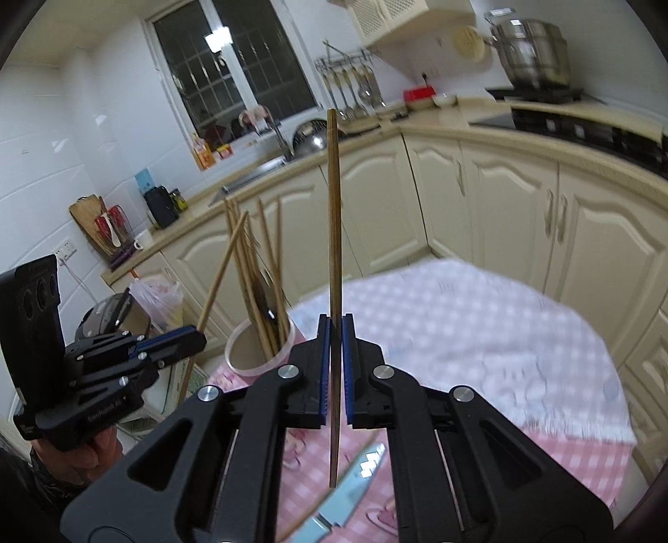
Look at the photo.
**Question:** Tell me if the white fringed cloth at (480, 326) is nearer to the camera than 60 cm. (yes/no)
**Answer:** Yes.

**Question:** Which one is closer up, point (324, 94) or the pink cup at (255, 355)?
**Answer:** The pink cup at (255, 355).

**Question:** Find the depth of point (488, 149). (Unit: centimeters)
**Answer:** 65.8 cm.

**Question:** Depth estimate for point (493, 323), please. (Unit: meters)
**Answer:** 0.264 m.

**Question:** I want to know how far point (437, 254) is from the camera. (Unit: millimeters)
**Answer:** 1430 mm.

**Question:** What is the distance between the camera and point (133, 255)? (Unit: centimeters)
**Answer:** 104.3 cm.

